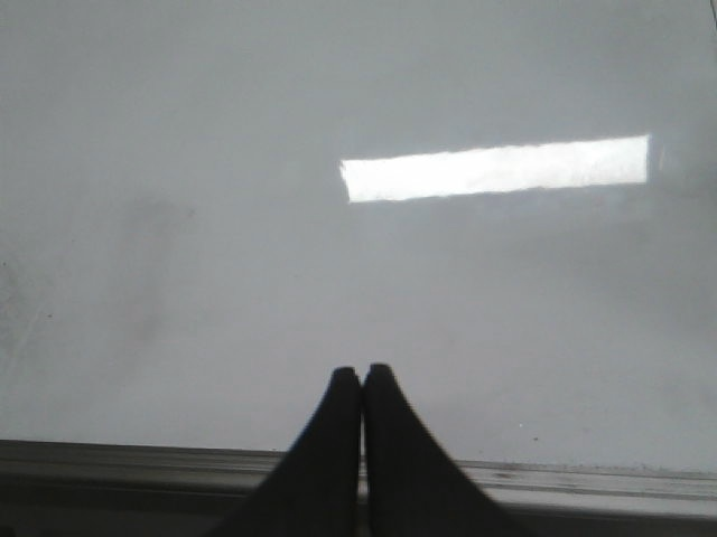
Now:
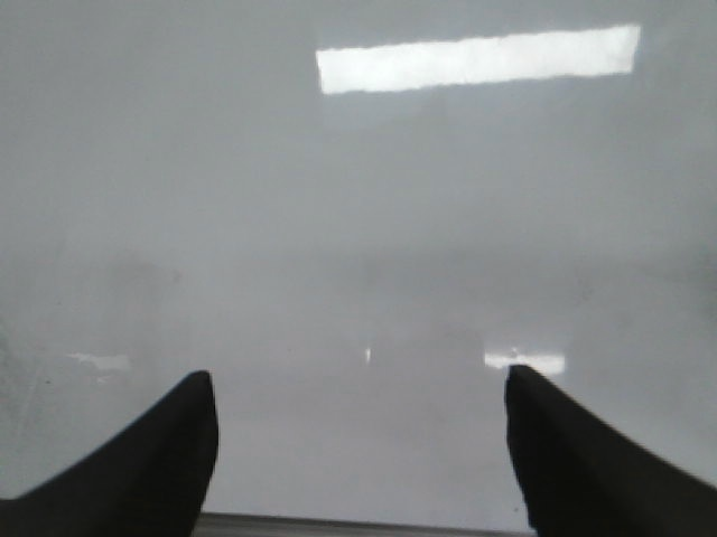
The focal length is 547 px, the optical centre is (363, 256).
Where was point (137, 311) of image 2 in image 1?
[147, 246]
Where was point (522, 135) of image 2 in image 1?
[526, 80]
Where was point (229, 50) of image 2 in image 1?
[256, 24]
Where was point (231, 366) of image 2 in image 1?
[235, 295]
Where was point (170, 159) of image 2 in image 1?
[195, 112]
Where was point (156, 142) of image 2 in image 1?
[183, 99]
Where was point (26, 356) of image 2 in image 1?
[32, 291]
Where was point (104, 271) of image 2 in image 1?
[121, 210]
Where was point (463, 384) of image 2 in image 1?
[474, 307]
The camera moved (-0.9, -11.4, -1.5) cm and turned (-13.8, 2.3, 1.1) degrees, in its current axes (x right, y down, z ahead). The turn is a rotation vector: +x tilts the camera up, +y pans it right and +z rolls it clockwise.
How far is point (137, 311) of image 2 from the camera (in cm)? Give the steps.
In image 1: (147, 246)
Lens distortion: small
Corrected for the turn = (147, 246) rotated by (13.8, -2.3, -1.1) degrees = (112, 114)
Disparity in y = 114 - 311 = -197 px
Pixels from centre = 114 - 256 = -142 px
Depth = (focal length * move down - pixels from centre * move ahead) / disparity = (547 * (-11.4) - (-142) * (-1.5)) / (-197) = (-6235.8 - 213) / (-197) = -6448.8 / (-197) = 32.7 cm
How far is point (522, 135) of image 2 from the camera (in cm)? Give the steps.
In image 1: (526, 80)
Lens distortion: small
Corrected for the turn = (526, 80) rotated by (13.8, -2.3, -1.1) degrees = (515, -81)
Disparity in y = -81 - 135 = -216 px
Pixels from centre = -81 - 256 = -337 px
Depth = (focal length * move down - pixels from centre * move ahead) / disparity = (547 * (-11.4) - (-337) * (-1.5)) / (-216) = (-6235.8 - 505.5) / (-216) = -6741.3 / (-216) = 31.2 cm
